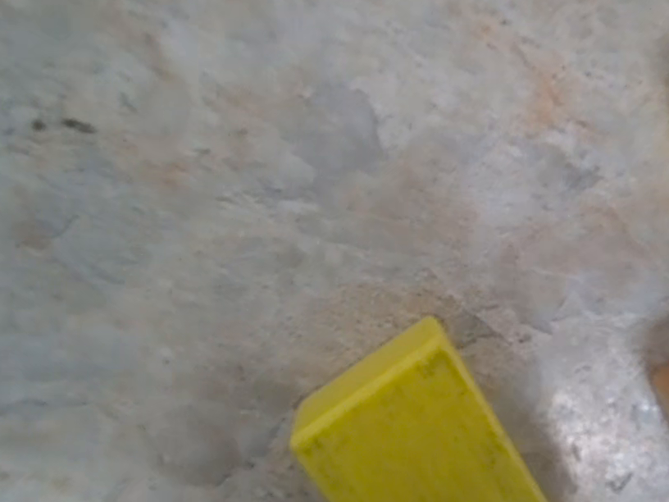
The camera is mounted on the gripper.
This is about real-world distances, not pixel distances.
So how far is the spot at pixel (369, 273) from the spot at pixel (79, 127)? 5 cm.
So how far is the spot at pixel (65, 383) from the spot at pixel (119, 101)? 4 cm.
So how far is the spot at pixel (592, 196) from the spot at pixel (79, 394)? 9 cm.
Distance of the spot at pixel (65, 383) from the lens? 10 cm.
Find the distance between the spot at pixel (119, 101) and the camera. 9 cm.
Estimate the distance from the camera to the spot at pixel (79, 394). 10 cm.
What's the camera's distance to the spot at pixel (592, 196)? 9 cm.
